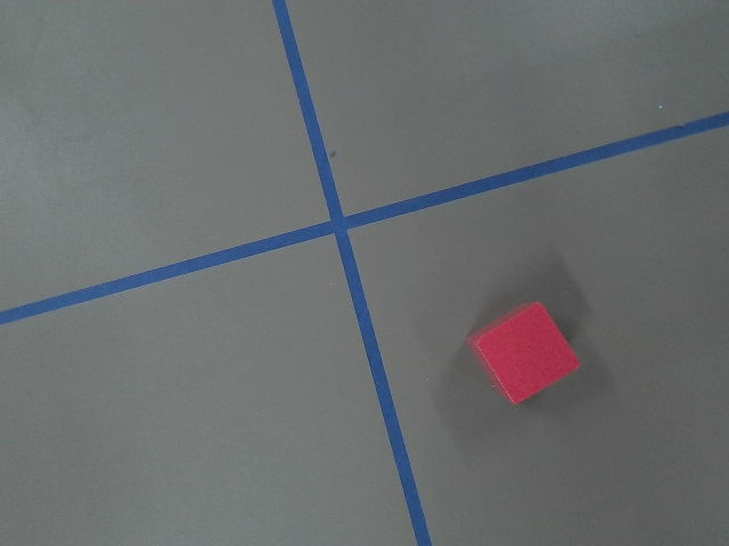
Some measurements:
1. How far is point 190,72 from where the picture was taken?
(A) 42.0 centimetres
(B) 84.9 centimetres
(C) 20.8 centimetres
(A)
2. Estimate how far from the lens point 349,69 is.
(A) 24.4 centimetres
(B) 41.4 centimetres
(B)
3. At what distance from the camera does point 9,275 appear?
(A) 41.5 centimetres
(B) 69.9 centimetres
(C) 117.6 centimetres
(A)
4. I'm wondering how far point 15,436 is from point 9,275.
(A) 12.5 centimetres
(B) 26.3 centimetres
(A)
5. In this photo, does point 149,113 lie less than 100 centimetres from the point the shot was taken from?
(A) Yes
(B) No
(A)
